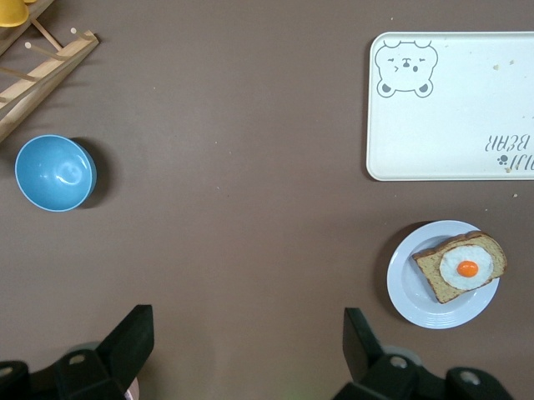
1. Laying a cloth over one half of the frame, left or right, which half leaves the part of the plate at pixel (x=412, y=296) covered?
right
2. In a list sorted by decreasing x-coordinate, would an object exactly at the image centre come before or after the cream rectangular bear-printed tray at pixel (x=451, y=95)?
after
